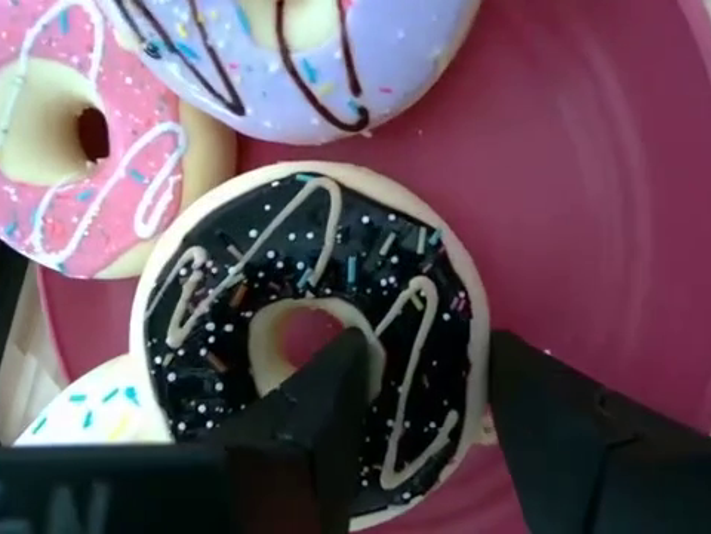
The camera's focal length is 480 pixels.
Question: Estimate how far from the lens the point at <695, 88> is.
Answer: Approximately 84 millimeters

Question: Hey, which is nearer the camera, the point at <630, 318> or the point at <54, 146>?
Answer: The point at <630, 318>

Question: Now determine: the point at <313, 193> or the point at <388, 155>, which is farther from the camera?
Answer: The point at <388, 155>

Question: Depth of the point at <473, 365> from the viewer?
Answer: Approximately 93 millimeters

